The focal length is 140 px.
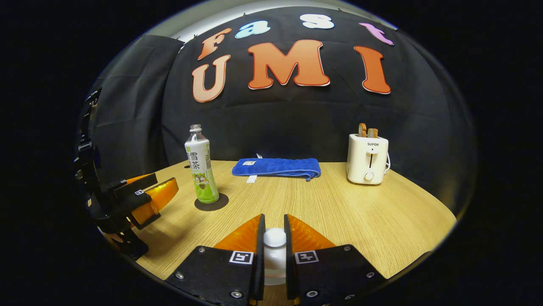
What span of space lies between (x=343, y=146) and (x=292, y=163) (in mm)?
271

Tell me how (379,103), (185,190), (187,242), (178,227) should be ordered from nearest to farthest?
(187,242), (178,227), (185,190), (379,103)

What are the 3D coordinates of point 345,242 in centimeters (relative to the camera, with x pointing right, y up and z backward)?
(12.3, -16.2, -15.8)

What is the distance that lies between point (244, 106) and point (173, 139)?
25.65 inches

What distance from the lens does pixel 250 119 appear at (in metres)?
0.65

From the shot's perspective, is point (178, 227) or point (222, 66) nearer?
point (178, 227)

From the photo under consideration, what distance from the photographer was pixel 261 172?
51.5 cm

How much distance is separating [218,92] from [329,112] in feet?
1.91

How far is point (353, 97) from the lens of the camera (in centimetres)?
48.2

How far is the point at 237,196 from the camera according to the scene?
1.164 feet

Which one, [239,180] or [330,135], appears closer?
[239,180]

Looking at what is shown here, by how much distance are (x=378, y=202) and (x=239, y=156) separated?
0.68m

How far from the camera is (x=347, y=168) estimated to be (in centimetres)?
46.2

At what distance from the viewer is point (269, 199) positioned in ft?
1.10

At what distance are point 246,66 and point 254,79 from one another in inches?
3.90

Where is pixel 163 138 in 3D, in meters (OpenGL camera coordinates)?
(-0.786, 0.147, -0.752)

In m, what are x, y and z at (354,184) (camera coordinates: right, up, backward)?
(0.270, -0.104, -0.381)

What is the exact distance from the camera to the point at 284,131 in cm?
63.0

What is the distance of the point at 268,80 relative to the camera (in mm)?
546

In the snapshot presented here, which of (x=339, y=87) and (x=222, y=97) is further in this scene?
(x=222, y=97)

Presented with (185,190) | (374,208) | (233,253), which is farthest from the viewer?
(185,190)

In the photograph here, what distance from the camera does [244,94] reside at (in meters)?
0.60

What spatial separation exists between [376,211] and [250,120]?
0.65 m
